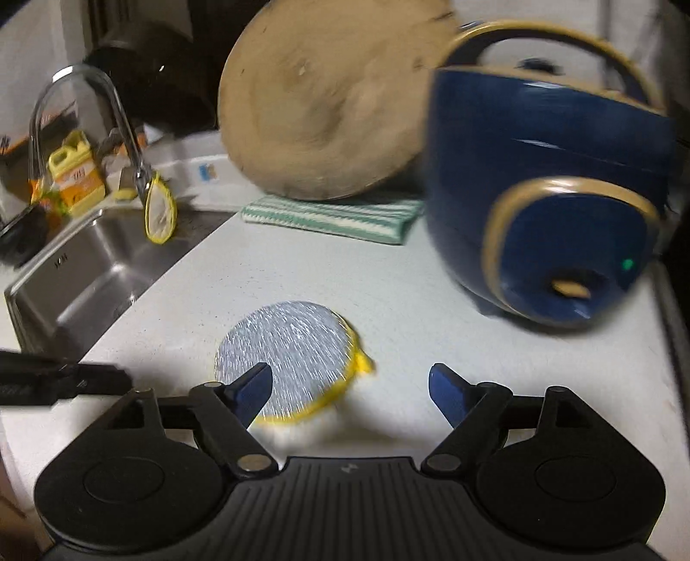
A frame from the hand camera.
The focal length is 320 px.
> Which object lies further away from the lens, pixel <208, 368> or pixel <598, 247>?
Pixel <208, 368>
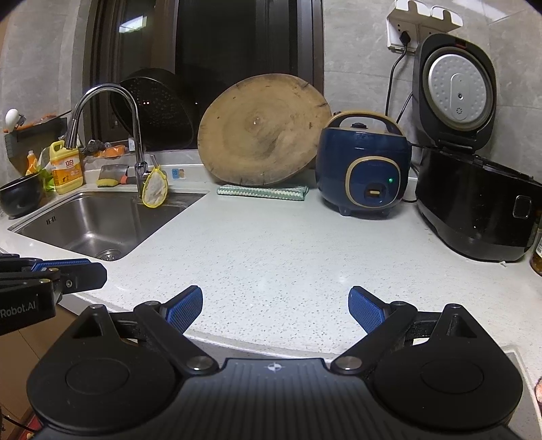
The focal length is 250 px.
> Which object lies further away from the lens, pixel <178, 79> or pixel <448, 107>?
Pixel <178, 79>
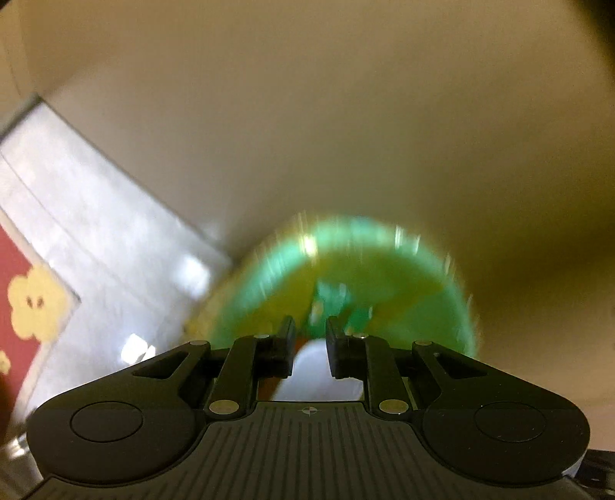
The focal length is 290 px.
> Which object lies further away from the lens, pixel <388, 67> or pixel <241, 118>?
Pixel <241, 118>
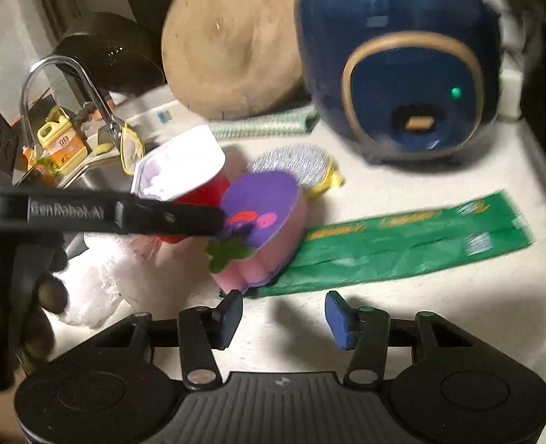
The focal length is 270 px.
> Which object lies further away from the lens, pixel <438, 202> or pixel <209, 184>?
Pixel <209, 184>
